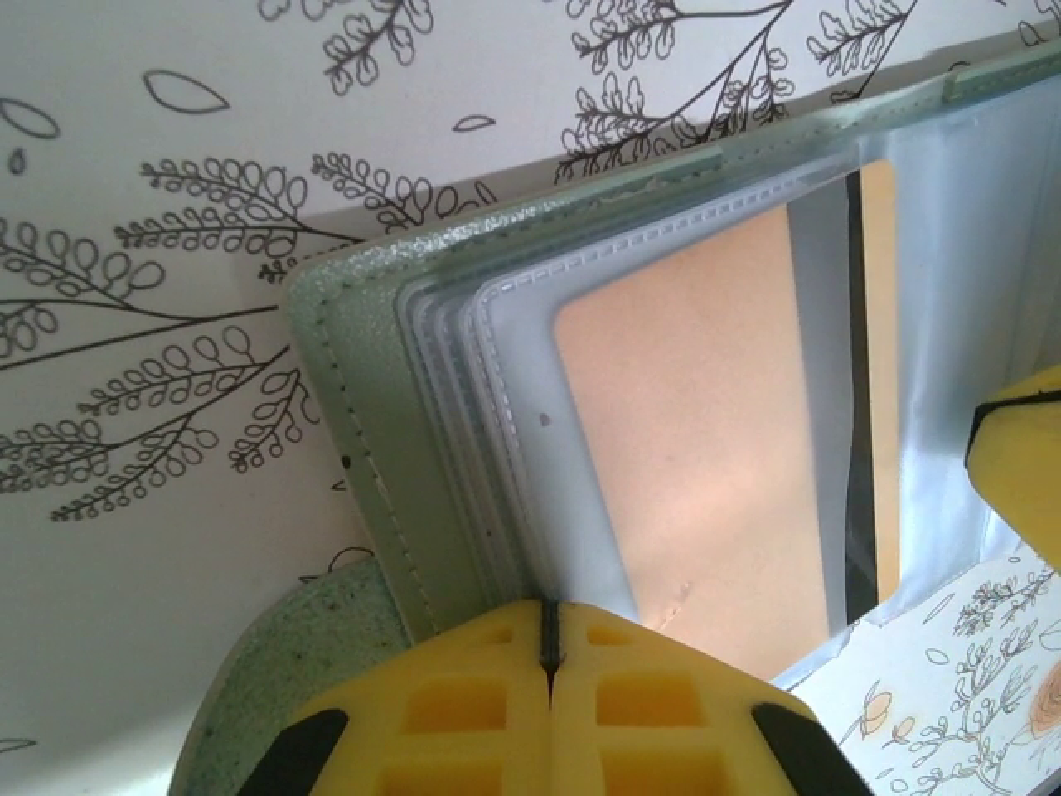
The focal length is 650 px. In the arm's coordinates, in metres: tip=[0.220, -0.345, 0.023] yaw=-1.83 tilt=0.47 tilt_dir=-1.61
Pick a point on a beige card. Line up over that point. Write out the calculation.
Beige card: pixel (697, 431)
Going straight down, the gripper lands at: (523, 602)
Offset right in the picture: about 0.022 m
Offset up in the picture: about 0.029 m
Picture right, in the arm's axes = (cos(yaw), sin(yaw)) = (cos(-1.83), sin(-1.83)) = (-0.256, -0.967)
Picture up, in the arm's axes = (-sin(yaw), cos(yaw)) = (0.967, -0.256)
Move = offset right * picture right + offset up * picture up = 0.022 * (-0.256, -0.967) + 0.029 * (0.967, -0.256) = (0.022, -0.029) m
New position = tip + move = (0.220, -0.345) + (0.022, -0.029) = (0.242, -0.374) m
Length of the move = sqrt(0.022^2 + (-0.029)^2) = 0.036 m
Lined up to begin with (within 0.02 m)? 0.036 >= 0.02, so no
